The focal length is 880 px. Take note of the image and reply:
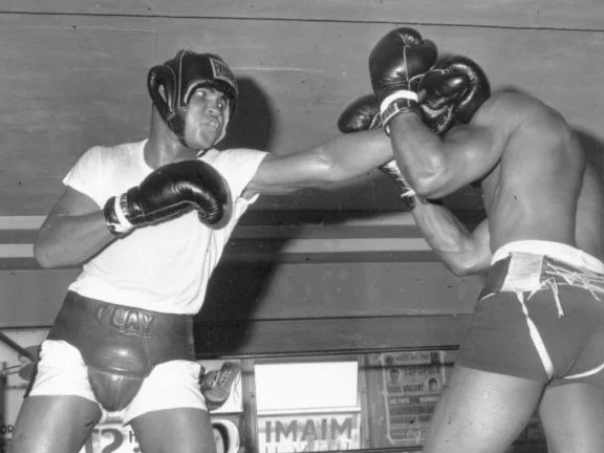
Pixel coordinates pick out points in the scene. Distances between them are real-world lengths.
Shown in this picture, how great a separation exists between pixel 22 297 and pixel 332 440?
287 cm

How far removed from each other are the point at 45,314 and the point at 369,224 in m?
2.78

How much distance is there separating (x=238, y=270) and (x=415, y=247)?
5.01ft

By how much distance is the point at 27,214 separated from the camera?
641cm

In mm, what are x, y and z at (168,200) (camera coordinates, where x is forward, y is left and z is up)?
(2451, 374, 72)

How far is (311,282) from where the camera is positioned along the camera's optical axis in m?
7.69

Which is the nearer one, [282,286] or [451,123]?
[451,123]

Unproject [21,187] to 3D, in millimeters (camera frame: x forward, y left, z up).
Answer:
(5839, 1868, 262)

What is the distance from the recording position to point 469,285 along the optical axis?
7959 millimetres

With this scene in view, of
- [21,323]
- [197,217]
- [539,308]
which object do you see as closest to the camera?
[539,308]

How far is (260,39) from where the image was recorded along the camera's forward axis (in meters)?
4.22

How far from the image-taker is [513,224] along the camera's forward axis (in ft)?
7.70

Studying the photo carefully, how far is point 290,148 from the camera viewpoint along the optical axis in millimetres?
5473

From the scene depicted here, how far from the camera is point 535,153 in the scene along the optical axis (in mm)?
2375

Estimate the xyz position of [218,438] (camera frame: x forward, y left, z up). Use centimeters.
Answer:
(565, 54, -137)

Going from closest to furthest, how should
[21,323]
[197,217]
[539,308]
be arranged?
[539,308] < [197,217] < [21,323]

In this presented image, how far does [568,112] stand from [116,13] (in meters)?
2.69

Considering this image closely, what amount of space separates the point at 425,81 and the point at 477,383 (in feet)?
3.18

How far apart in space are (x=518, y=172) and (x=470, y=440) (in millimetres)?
728

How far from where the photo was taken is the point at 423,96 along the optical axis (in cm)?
265

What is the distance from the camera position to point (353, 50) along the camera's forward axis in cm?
434

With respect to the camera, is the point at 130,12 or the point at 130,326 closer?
the point at 130,326

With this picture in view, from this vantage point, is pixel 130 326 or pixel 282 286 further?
pixel 282 286
